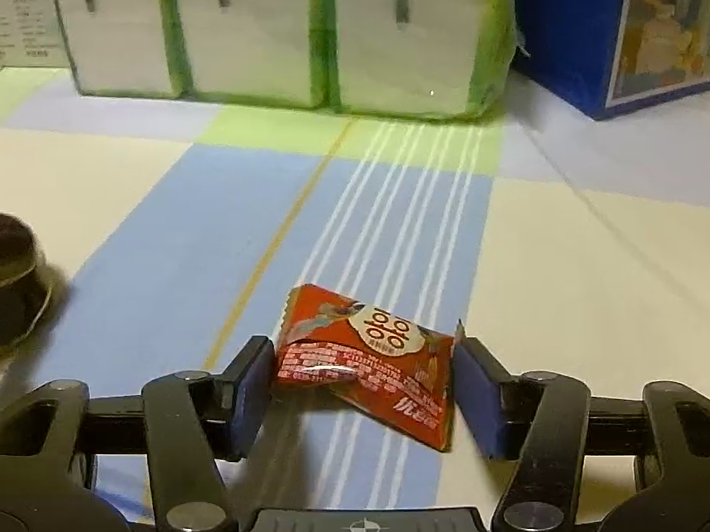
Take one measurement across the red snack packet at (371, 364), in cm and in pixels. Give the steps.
Real size ≈ 2.6 cm
Edges: (355, 405), (391, 315)
Apparent size = √((391 - 355)² + (405 - 315)²) = 97 px
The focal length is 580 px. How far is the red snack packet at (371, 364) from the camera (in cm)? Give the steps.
Depth = focal length · real size / apparent size = 580 · 2.6 / 97 = 15.5 cm
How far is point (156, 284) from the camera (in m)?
0.20
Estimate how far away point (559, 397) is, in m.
0.09
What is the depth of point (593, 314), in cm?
18.9
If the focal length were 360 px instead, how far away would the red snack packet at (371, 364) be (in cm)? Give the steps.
Depth = focal length · real size / apparent size = 360 · 2.6 / 97 = 9.6 cm
